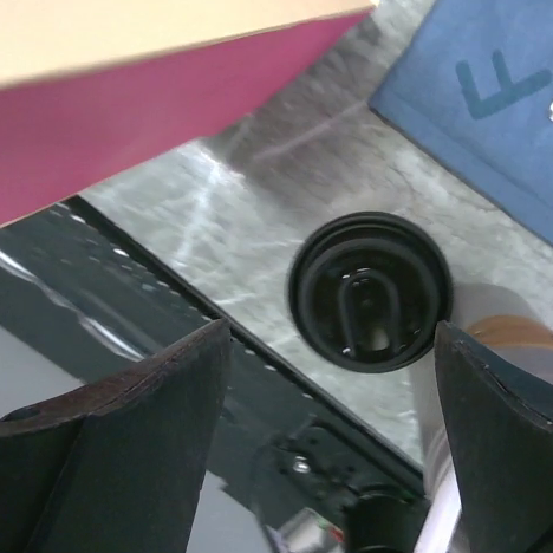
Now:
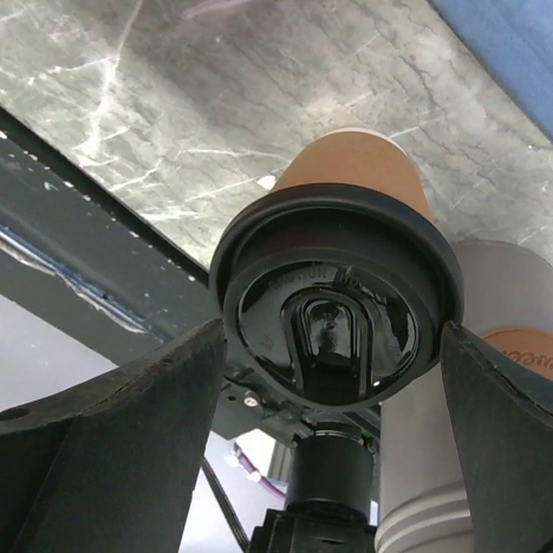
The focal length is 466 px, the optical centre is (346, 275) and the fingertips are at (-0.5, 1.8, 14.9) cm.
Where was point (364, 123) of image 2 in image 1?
[370, 209]
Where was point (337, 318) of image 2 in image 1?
[374, 294]
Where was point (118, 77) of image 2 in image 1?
[207, 202]
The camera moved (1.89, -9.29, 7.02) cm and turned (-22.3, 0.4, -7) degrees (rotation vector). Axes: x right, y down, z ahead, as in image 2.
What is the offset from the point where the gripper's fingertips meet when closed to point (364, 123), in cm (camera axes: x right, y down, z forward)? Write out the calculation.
Same point in image 1: (370, 209)
Lens distortion: small
Without the rotation = (370, 209) rotated by (22.3, -0.4, 7) degrees = (391, 7)
Parallax in y = 7 - 123 = -116 px
Pixels from centre = 7 - 275 = -268 px
Depth = (focal length · move down - pixels from centre · move ahead) / parallax = (466 · (-9.29) - (-268) · 7.02) / (-116) = (-4329.14 - (-1881.36)) / (-116) = -2447.78 / (-116) = 21.1 cm
Right of the camera = (x - centre x) · depth / focal length = (364 - 346) · 21.1 / 466 = 0.8 cm
Down from the camera = (y - centre y) · depth / focal length = (123 - 275) · 21.1 / 466 = -6.9 cm
From the fingertips = (right, down, depth) - fingertips = (0.8, -6.9, 21.1) - (-0.5, 1.8, 14.9) = (1.3, -8.7, 6.2) cm
Would the fingertips close on that exact spot? no
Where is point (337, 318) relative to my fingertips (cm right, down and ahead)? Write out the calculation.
Same point in image 1: (374, 294)
Lens distortion: small
Without the rotation = (374, 294) rotated by (22.3, -0.4, 7) degrees = (381, 110)
Parallax in y = 110 - 318 = -208 px
Pixels from centre = 110 - 275 = -165 px
Depth = (focal length · move down - pixels from centre · move ahead) / parallax = (466 · (-9.29) - (-165) · 7.02) / (-208) = (-4329.14 - (-1158.3)) / (-208) = -3170.84 / (-208) = 15.2 cm
Right of the camera = (x - centre x) · depth / focal length = (337 - 346) · 15.2 / 466 = -0.3 cm
Down from the camera = (y - centre y) · depth / focal length = (318 - 275) · 15.2 / 466 = 1.4 cm
From the fingertips = (right, down, depth) - fingertips = (-0.3, 1.4, 15.2) - (-0.5, 1.8, 14.9) = (0.2, -0.4, 0.3) cm
Would the fingertips close on that exact spot? maybe
